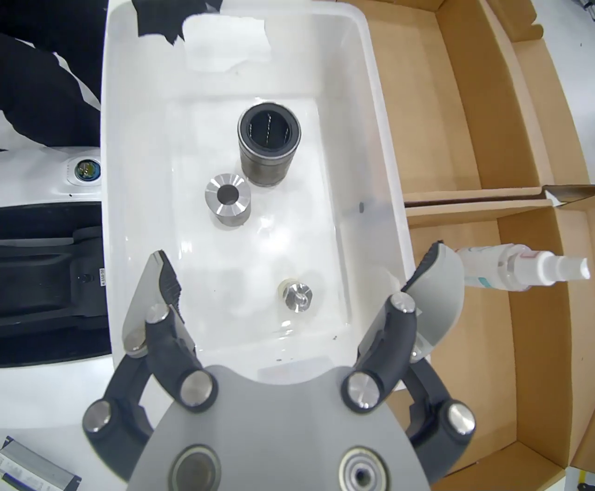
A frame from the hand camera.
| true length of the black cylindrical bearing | 7.3 centimeters |
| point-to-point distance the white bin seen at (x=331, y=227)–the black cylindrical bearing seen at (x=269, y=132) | 11.7 centimeters |
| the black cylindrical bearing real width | 4.8 centimeters |
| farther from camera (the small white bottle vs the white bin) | The white bin |
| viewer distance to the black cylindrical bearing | 20.2 centimeters |
